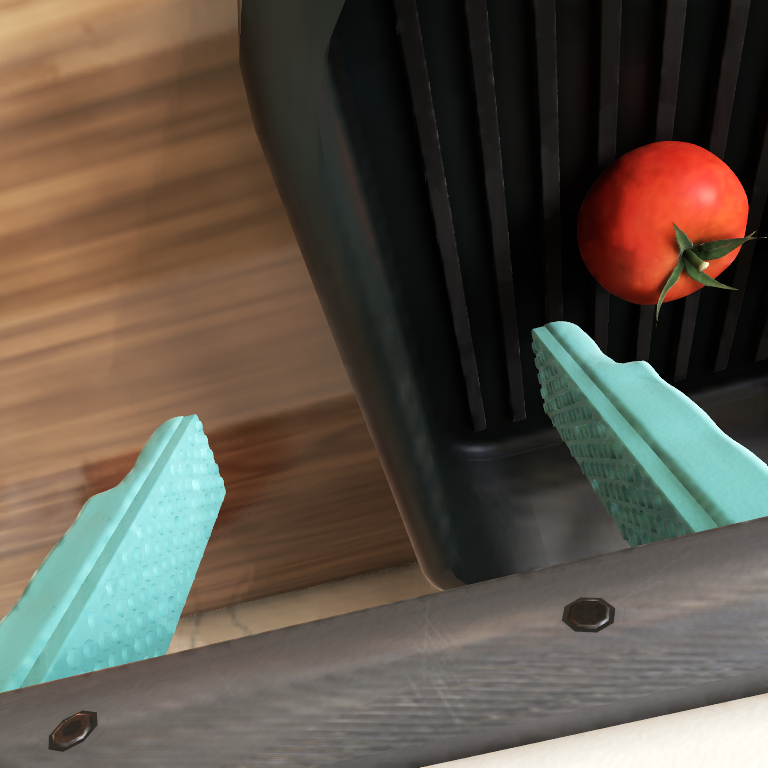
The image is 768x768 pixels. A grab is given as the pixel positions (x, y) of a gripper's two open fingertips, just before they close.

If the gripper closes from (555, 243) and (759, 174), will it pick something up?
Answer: Yes

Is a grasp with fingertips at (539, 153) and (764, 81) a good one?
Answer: No

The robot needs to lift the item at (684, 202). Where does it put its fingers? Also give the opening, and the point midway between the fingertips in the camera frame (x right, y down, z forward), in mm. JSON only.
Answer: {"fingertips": [[564, 279], [757, 149]], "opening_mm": 87, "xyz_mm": [112, -68, 295]}

